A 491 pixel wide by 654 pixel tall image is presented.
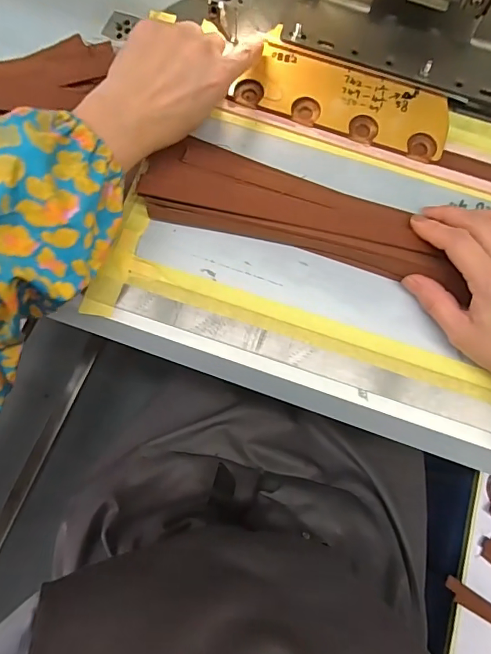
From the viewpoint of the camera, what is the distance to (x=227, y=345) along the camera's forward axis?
345mm

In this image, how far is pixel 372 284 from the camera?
0.358 meters

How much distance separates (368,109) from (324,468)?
0.414 meters

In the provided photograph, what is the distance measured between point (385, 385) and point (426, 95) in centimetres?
24.7

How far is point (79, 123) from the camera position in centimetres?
29.3

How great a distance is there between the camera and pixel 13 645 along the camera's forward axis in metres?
0.221

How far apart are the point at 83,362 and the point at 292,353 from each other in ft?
2.318

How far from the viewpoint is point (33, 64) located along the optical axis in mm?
372

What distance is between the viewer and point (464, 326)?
32.7 centimetres

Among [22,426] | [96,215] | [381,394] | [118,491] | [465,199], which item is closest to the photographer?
[96,215]

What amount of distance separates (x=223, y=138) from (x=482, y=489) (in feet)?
1.947

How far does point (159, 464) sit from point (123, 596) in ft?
0.872

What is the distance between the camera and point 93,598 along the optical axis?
25.6 cm

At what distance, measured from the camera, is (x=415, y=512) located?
56.3 centimetres

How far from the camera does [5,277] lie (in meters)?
0.261

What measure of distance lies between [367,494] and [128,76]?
489 mm

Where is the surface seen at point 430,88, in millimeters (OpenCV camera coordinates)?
(154, -199, 387)

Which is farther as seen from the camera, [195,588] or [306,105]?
[306,105]

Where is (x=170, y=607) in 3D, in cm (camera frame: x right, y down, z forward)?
(-4.3, 16.1, 26.6)

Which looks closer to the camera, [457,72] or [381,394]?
[381,394]

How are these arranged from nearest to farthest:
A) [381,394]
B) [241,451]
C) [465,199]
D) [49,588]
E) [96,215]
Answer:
[49,588] < [96,215] < [381,394] < [465,199] < [241,451]

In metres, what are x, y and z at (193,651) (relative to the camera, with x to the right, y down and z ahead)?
(-0.027, 0.168, 0.239)
